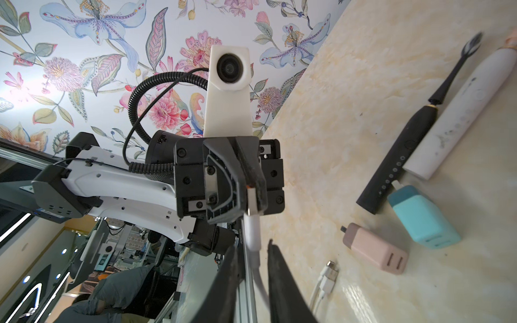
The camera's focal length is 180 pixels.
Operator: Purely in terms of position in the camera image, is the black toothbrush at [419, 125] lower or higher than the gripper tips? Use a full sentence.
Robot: In the camera image, the black toothbrush at [419, 125] appears higher than the gripper tips.
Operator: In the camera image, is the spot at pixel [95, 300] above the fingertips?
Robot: No.
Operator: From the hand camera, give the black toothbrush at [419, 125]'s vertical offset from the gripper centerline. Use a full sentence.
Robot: In tool coordinates, the vertical delta from the gripper's pointing axis to the black toothbrush at [419, 125] is 0.024 m up.
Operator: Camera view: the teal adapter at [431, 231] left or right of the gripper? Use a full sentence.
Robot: Horizontally, the teal adapter at [431, 231] is offset from the gripper to the right.
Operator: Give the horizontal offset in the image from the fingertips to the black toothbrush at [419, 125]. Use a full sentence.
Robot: Taken left-right from the claw, the black toothbrush at [419, 125] is located 0.190 m right.
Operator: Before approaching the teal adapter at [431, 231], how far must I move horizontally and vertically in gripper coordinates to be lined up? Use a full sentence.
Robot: It's 0.148 m right and 0.033 m down in the gripper's frame.
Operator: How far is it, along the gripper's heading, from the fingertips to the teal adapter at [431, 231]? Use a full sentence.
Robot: Measured along the approach axis, the fingertips are short of the teal adapter at [431, 231] by 0.047 m.
